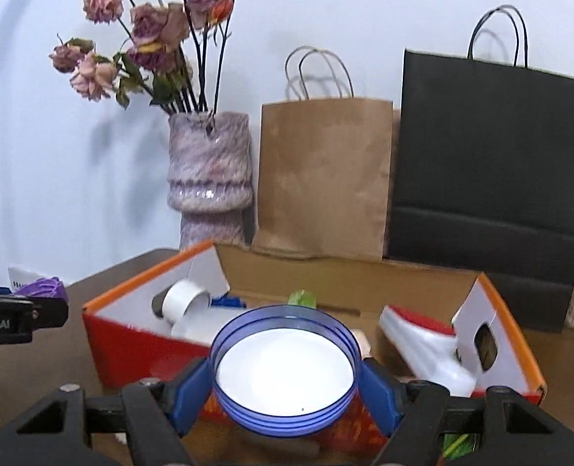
Q: how far between the blue lid @ (283, 369) and pixel (102, 418)
[A] 0.078 m [B] 0.141 m
A: A
Q: depth of the blue lid @ (283, 369)
[A] 0.140 m [B] 0.072 m [C] 0.037 m [D] 0.019 m
A: A
Q: Report the depth value at pixel (215, 135).
[A] 0.260 m [B] 0.500 m [C] 0.135 m
A: B
Q: Need the farther of pixel (102, 418) and pixel (444, 233) from the camera.
[A] pixel (444, 233) [B] pixel (102, 418)
A: A
Q: Please estimate how far pixel (215, 135) lies from pixel (159, 148).
[A] 0.230 m [B] 0.065 m [C] 0.151 m [D] 0.099 m
A: A
Q: Depth estimate for pixel (213, 432), please.
[A] 0.224 m [B] 0.132 m [C] 0.650 m [D] 0.382 m
A: A
Q: Which is closer to where the photo was taken from, pixel (509, 11) or pixel (159, 148)?
[A] pixel (509, 11) [B] pixel (159, 148)
A: A
Q: Quick check: how far is pixel (444, 233) from pixel (509, 11)?
[A] 0.212 m [B] 0.656 m [C] 0.372 m [D] 1.154 m
A: C
